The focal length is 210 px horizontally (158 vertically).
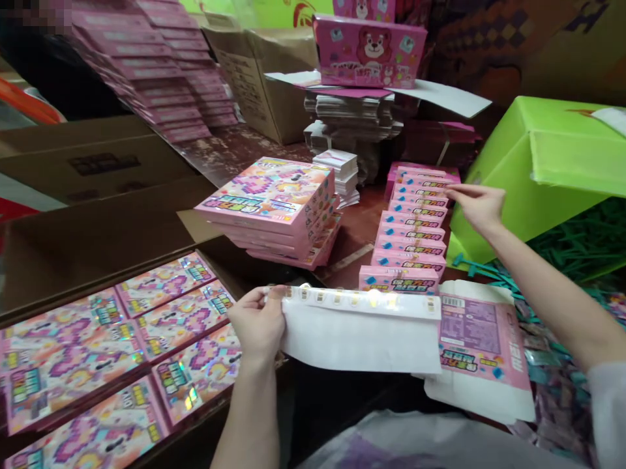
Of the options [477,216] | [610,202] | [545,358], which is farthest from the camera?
[610,202]

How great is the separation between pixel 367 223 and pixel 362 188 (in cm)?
20.5

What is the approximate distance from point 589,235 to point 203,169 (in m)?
1.287

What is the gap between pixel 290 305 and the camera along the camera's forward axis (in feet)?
0.973

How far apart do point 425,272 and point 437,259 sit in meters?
0.044

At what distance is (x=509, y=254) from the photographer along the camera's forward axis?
0.237 m

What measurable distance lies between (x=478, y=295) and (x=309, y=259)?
1.272 ft

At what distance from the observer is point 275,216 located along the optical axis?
0.292 meters

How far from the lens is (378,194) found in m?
0.714

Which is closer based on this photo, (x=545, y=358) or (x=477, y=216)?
(x=477, y=216)

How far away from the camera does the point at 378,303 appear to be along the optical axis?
0.246 m

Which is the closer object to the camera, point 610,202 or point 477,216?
point 477,216

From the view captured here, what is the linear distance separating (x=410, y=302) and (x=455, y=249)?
375 mm

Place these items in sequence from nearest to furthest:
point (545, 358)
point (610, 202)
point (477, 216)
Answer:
point (477, 216) < point (545, 358) < point (610, 202)

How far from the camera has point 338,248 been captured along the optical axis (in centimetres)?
57.5

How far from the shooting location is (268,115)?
0.903 meters

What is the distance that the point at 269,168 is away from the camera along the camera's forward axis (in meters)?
0.374

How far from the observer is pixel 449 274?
0.469m

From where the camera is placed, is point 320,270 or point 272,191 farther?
point 320,270

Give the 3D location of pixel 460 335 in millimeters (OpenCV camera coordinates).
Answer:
(285, 265, 350)

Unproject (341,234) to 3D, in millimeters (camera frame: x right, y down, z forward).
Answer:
(84, -1, 598)

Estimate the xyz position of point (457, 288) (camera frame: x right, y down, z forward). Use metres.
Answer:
(0.326, 0.166, 0.409)

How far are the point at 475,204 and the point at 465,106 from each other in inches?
15.09
